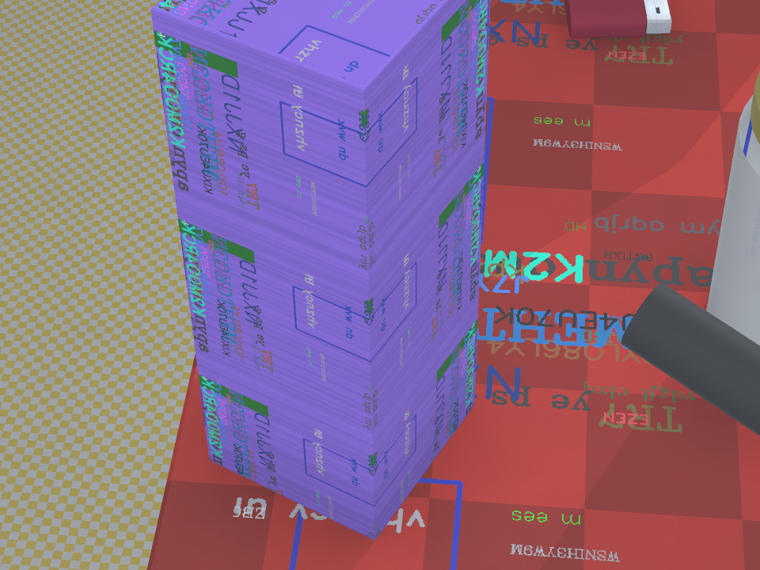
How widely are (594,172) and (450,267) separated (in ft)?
0.615

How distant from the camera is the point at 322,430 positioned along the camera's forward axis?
60.5 cm

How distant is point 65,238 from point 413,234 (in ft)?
4.357

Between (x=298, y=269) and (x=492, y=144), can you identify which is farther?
(x=492, y=144)

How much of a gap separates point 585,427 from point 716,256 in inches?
3.15

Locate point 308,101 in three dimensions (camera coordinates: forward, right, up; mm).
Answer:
(500, -20, 51)

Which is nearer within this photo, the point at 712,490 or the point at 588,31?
the point at 712,490

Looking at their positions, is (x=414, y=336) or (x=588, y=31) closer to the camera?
(x=414, y=336)

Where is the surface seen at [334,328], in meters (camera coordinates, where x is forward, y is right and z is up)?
(0.563, -0.014, -0.014)

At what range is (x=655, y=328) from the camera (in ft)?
1.678

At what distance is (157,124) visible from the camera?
1962mm

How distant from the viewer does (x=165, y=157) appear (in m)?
1.926

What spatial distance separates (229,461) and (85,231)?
1228mm

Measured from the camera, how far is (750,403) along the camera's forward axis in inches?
19.81

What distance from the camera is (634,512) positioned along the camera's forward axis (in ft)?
2.102

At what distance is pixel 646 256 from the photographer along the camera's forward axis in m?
0.730

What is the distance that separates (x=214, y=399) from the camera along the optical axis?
24.77 inches
